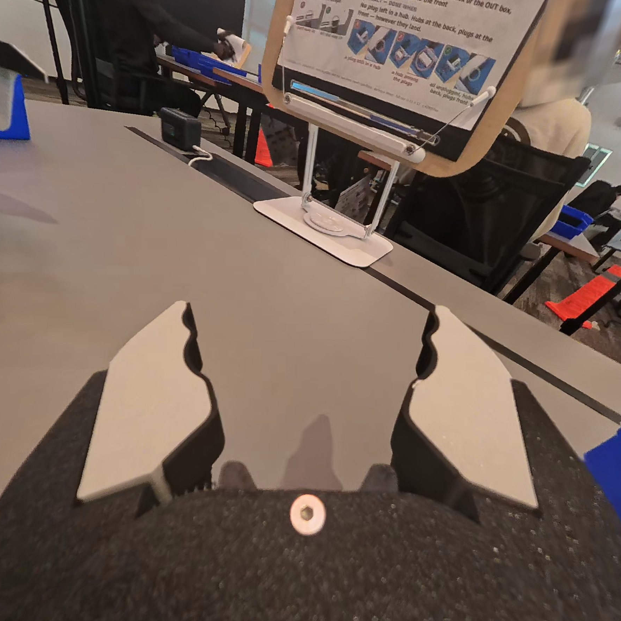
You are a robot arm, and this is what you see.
> Which of the two, the point at (592, 226) or the point at (360, 305), is further from the camera?
the point at (592, 226)
> Which of these two is further from the camera: the point at (458, 140), the point at (126, 397)?
the point at (458, 140)
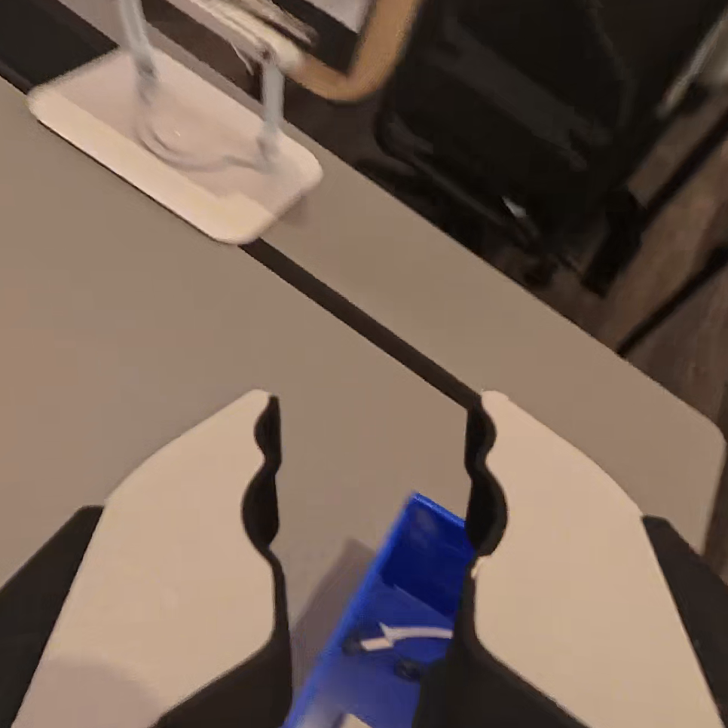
> Which of the two, the point at (181, 73) or the point at (610, 296), is further from the camera?
the point at (610, 296)
> Which of these two is further from the camera: the point at (727, 380), the point at (449, 442)?
the point at (727, 380)
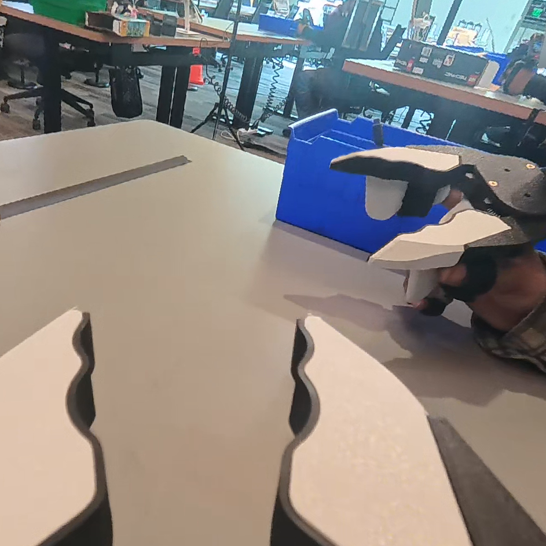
> Which of the two, the grey table at pixel (63, 277) or the point at (112, 117), is further from the camera?
the point at (112, 117)
> Which of these two is further from the camera: the point at (33, 424), the blue bin at pixel (317, 181)?
the blue bin at pixel (317, 181)
